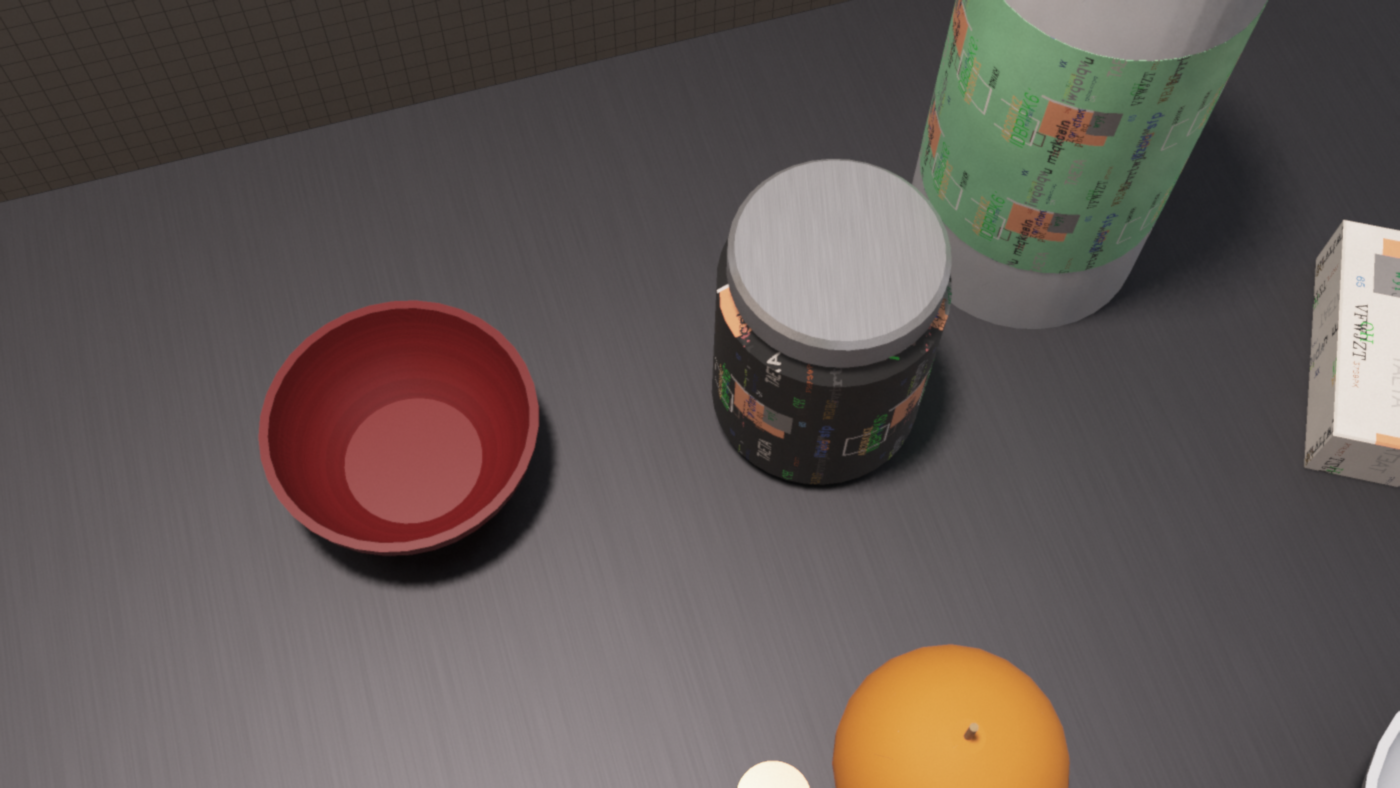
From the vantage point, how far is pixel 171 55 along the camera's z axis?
2.863ft

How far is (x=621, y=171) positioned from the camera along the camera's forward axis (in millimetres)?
600

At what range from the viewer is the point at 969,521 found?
53.7 centimetres

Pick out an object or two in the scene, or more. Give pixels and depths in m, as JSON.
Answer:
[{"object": "bowl", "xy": [399, 427], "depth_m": 0.546}]

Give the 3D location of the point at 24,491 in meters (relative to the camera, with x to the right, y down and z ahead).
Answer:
(-0.235, 0.034, 0.537)

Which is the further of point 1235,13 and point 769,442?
point 769,442

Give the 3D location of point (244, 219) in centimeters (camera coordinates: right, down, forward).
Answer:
(-17.3, -6.6, 58.8)

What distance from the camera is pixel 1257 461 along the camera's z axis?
0.549 m

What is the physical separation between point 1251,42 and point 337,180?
1.222 ft

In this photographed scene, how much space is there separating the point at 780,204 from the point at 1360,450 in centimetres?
22.2

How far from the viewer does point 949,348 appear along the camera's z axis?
56.7 cm

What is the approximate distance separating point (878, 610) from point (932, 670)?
7.1cm

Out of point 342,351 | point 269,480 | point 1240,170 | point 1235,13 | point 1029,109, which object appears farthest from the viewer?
point 1240,170

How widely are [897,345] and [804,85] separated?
7.64 inches

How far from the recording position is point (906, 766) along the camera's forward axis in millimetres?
438

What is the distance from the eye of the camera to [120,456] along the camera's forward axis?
544 millimetres

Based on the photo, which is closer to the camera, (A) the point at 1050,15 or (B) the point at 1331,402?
(A) the point at 1050,15

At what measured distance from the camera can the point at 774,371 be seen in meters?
0.472
